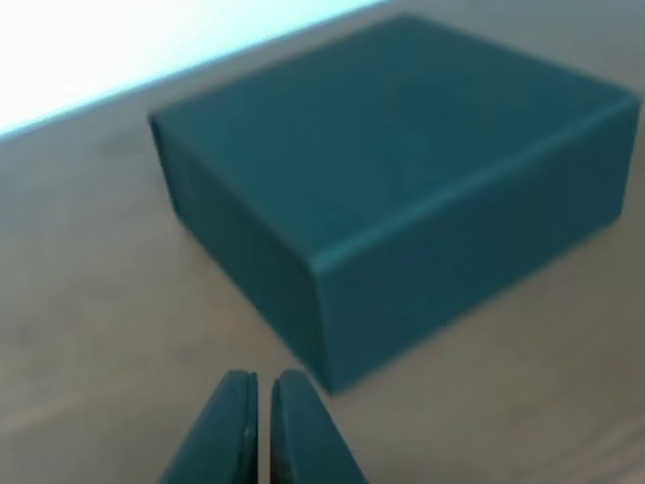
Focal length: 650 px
Measured side to side, is the textured box larger than 10 centimeters?
Answer:
Yes.
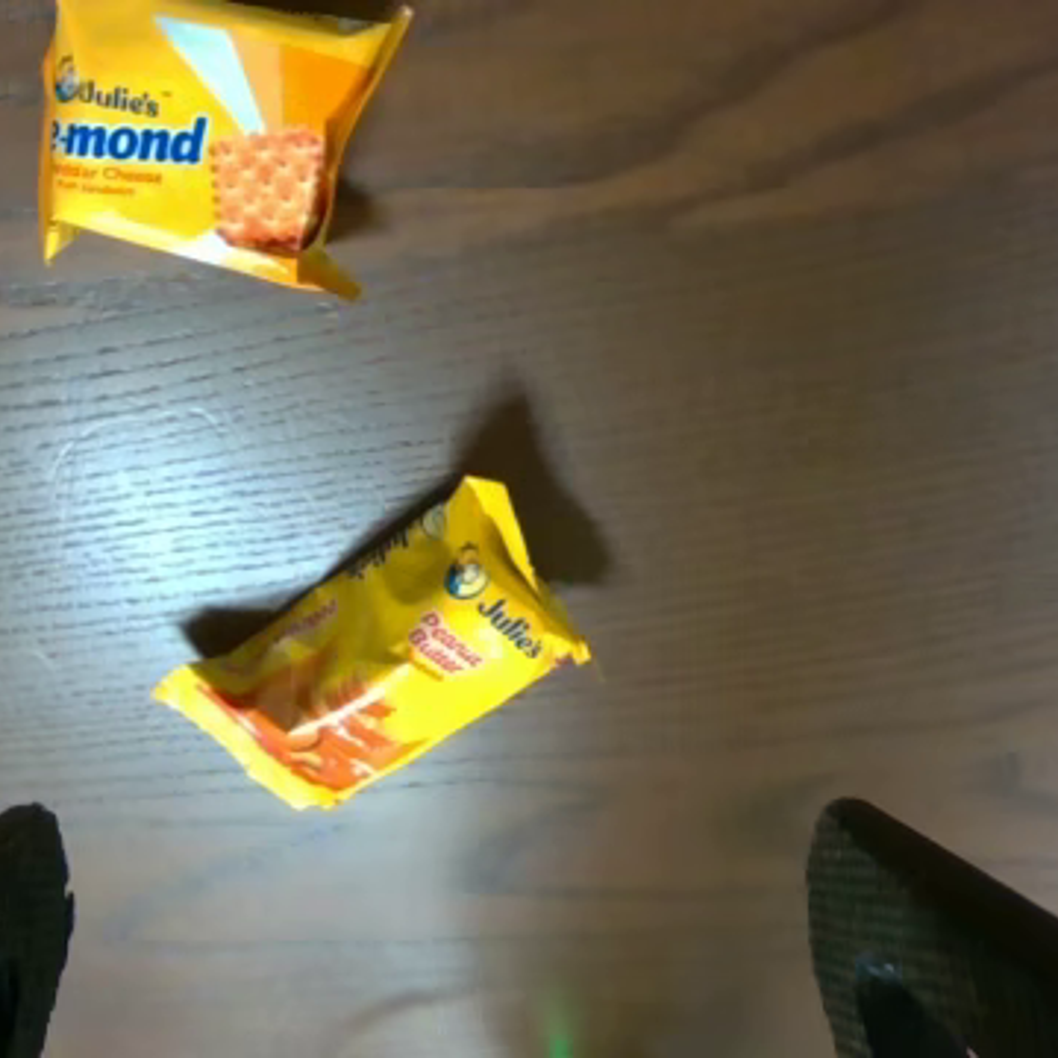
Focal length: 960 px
Measured side to side, is the yellow snack packet near (427, 630) larger than 3 centimeters?
Answer:
Yes.
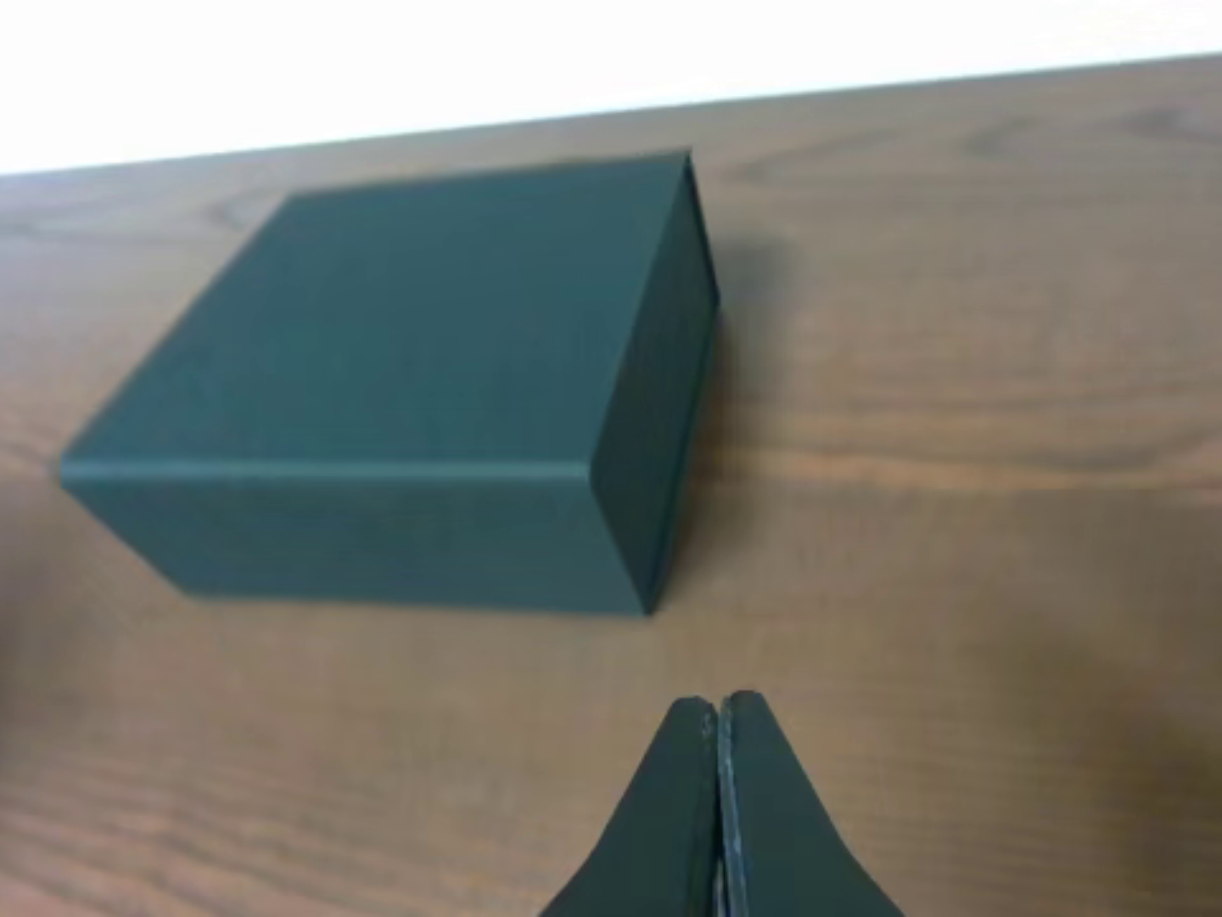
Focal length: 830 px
Measured side to side, is the box larger than 40 centimeters?
Answer:
No.
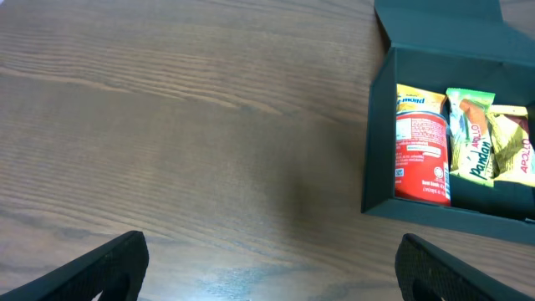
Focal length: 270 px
Measured side to side, is the red can larger than 3 centimeters?
Answer:
Yes.
